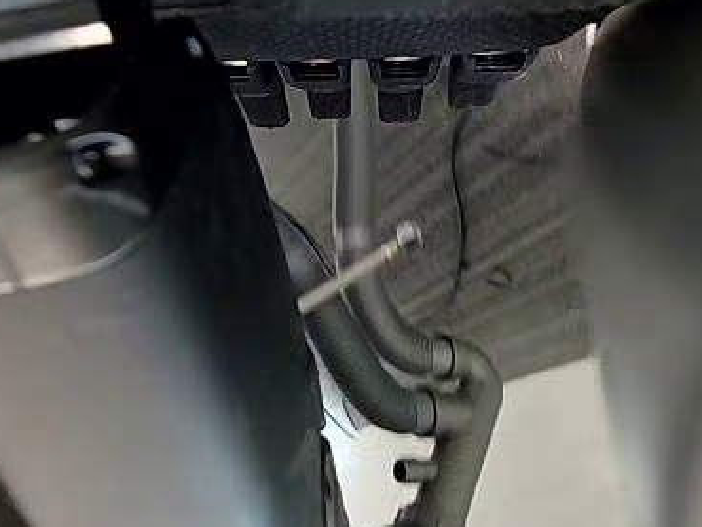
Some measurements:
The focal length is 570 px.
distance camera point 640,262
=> From the viewpoint of this photo, point 640,262 is 8.8 cm away.
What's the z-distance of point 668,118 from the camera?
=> The camera is separated from point 668,118 by 8.5 cm.
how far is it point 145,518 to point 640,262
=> Taking depth into account, point 145,518 and point 640,262 are 7.5 cm apart.
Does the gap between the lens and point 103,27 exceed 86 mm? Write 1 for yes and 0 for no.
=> 0
